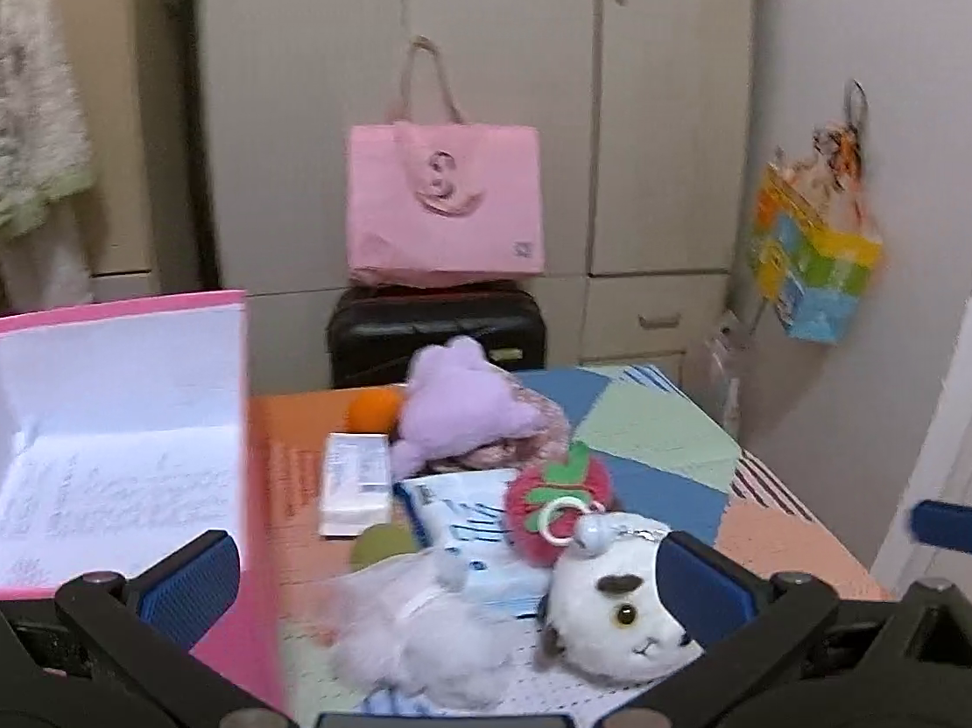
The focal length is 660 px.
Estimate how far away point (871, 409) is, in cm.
86.9
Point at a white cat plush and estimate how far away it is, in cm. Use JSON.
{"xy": [618, 615], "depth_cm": 25.7}
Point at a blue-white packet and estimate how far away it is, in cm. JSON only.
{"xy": [469, 519], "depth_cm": 36.7}
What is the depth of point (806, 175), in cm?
89.7
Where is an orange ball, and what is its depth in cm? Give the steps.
Pixel: (373, 411)
Endpoints: (347, 408), (401, 410)
Apparent span = √((401 − 347)² + (410 − 408)²) = 54 px
Real span ≈ 3.9 cm
Distance from the camera = focal length × real span / apparent span = 660 × 3.9 / 54 = 47.7 cm
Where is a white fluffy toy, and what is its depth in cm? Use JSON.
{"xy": [417, 633], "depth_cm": 25.9}
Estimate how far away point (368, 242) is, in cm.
101.0
